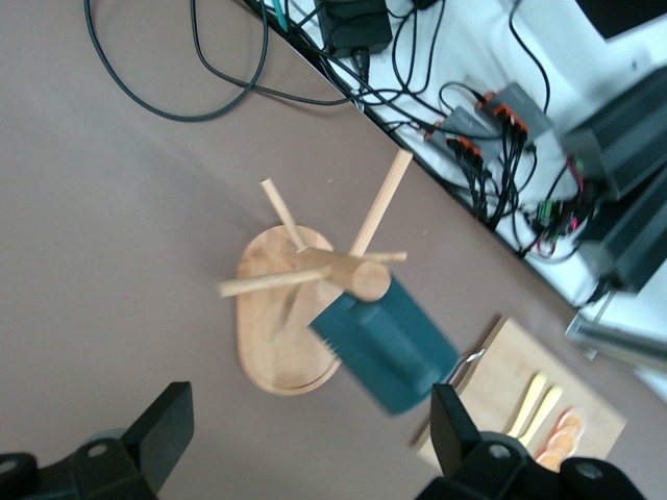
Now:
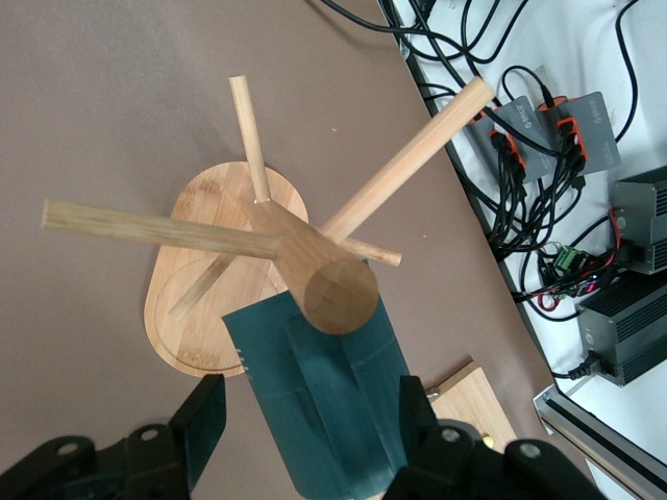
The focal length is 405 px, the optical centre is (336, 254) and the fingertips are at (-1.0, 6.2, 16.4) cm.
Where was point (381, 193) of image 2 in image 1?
[379, 212]
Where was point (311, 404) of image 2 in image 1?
[378, 352]
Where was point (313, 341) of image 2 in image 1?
[367, 313]
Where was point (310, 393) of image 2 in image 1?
[376, 345]
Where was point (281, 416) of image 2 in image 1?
[365, 367]
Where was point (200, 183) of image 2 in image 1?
[250, 252]
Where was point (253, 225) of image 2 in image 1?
[304, 266]
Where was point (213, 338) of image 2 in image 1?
[294, 362]
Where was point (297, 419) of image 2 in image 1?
[373, 365]
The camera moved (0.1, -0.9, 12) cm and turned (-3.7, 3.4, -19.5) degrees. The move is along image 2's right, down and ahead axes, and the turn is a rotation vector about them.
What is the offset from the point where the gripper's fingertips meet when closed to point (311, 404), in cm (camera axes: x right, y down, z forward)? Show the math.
Match in image 1: (378, 352)
Lens distortion: small
With the camera's turn undone = (378, 352) rotated by (3.7, -3.4, 19.5) degrees = (324, 329)
Shift in y = 329 - 404 = -75 px
Pixels from centre = 329 - 254 = 75 px
Depth = (focal length * move down - pixels from centre * move ahead) / shift = (405 * (-0.9) - 75 * 12) / (-75) = (-364.5 - 900) / (-75) = -1264.5 / (-75) = 16.9 cm
Right of the camera = (x - centre x) * depth / focal length = (311 - 336) * 16.9 / 405 = -1.0 cm
Down from the camera = (y - centre y) * depth / focal length = (404 - 254) * 16.9 / 405 = 6.3 cm
Offset = (right, down, depth) - fingertips = (-1.0, 6.3, 16.9) - (-1.0, 6.2, 16.4) = (0.0, 0.1, 0.5) cm
If I closed now, would that point be between the fingertips? yes
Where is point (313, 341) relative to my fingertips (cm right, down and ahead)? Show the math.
Match in image 1: (367, 313)
Lens distortion: small
With the camera's turn undone = (367, 313) rotated by (3.7, -3.4, 19.5) degrees = (326, 290)
Shift in y = 290 - 341 = -51 px
Pixels from centre = 290 - 254 = 36 px
Depth = (focal length * move down - pixels from centre * move ahead) / shift = (405 * (-0.9) - 36 * 12) / (-51) = (-364.5 - 432) / (-51) = -796.5 / (-51) = 15.6 cm
Right of the camera = (x - centre x) * depth / focal length = (313 - 336) * 15.6 / 405 = -0.9 cm
Down from the camera = (y - centre y) * depth / focal length = (341 - 254) * 15.6 / 405 = 3.4 cm
Offset = (right, down, depth) - fingertips = (-0.9, 3.4, 15.6) - (-1.0, 6.2, 16.4) = (0.1, -2.8, -0.8) cm
If I closed now, would that point be between the fingertips? no
